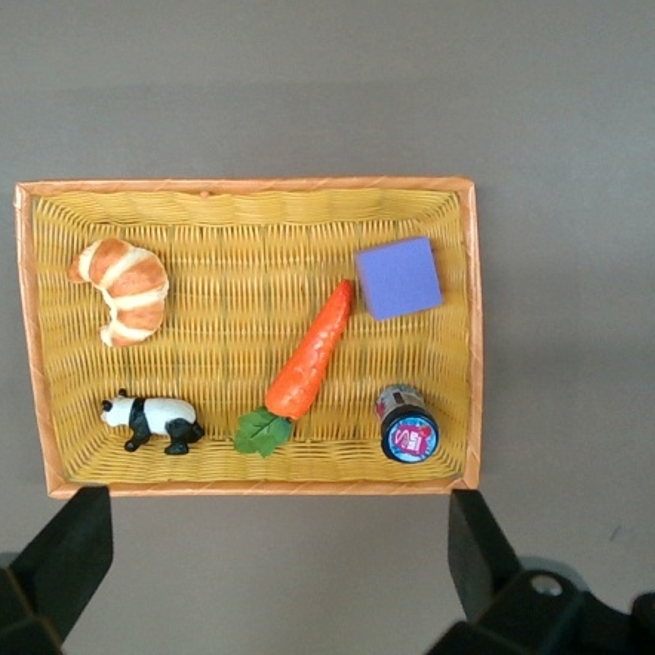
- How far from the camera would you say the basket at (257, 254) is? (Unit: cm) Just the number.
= 55.2
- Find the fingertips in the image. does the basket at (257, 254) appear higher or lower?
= higher
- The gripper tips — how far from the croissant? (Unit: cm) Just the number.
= 38.4
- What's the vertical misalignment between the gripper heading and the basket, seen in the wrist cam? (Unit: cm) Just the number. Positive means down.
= -7.7
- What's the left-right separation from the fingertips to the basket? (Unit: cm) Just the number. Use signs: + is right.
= -4.7
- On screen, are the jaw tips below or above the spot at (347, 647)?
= above
